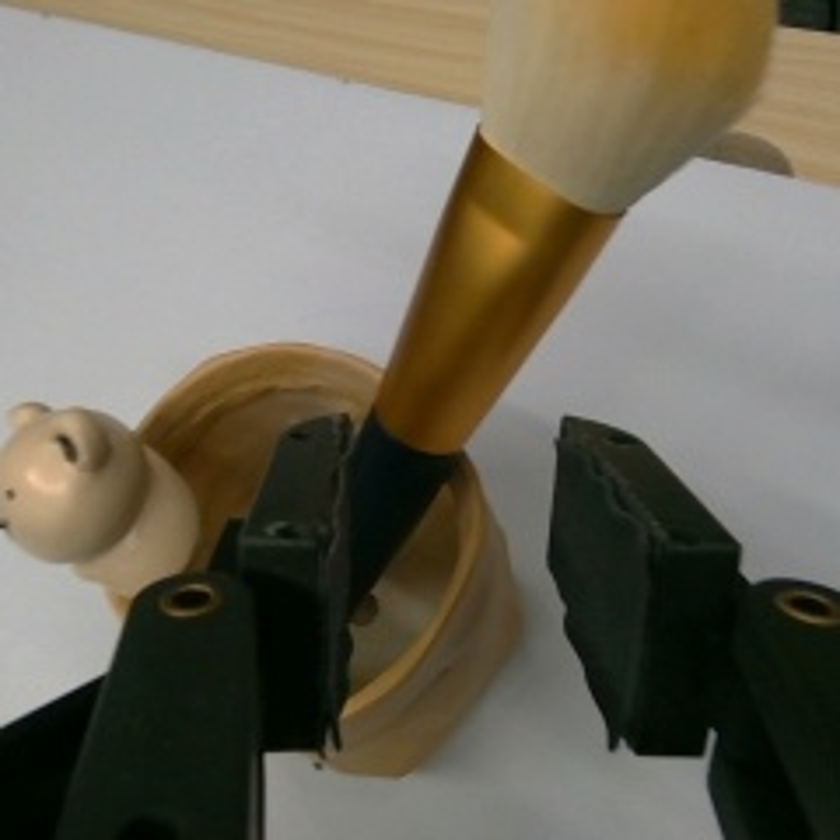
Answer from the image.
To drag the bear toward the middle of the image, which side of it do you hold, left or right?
right
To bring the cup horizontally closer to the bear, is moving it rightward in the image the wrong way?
yes
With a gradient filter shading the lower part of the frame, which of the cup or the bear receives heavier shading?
the cup
